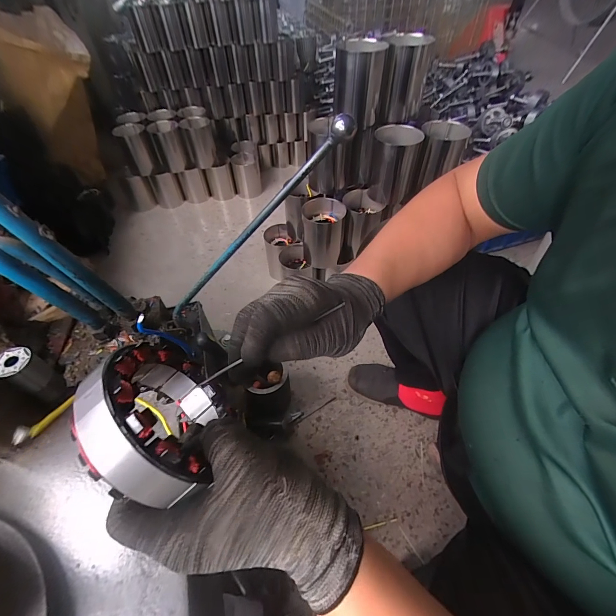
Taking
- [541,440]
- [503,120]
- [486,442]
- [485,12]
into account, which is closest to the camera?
[541,440]

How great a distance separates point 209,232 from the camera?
4.409ft

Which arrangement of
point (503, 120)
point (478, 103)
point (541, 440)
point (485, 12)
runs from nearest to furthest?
1. point (541, 440)
2. point (503, 120)
3. point (478, 103)
4. point (485, 12)

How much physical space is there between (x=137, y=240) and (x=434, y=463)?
51.92 inches

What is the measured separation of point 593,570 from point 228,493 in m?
0.292

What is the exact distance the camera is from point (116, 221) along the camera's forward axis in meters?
1.403

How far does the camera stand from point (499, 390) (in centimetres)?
34.2

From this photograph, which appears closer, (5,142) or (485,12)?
(5,142)

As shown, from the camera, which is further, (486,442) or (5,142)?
(5,142)

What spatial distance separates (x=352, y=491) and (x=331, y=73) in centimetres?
165.3

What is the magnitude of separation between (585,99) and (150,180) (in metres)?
1.450

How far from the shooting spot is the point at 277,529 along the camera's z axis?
18.9cm

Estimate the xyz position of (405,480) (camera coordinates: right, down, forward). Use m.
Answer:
(0.221, 0.392, 0.727)

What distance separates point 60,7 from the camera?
54.47 inches

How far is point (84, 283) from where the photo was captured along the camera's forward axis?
0.455m

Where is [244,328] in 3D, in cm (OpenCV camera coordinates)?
(-5.4, 1.8, 27.5)

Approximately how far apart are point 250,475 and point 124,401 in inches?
3.47

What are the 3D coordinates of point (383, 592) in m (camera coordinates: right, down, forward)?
(0.045, 0.170, 0.191)

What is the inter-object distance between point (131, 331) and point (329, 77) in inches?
59.26

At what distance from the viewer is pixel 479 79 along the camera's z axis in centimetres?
125.5

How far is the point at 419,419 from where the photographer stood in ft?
2.670

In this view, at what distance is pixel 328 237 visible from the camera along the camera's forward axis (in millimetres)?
895

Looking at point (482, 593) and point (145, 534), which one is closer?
point (145, 534)
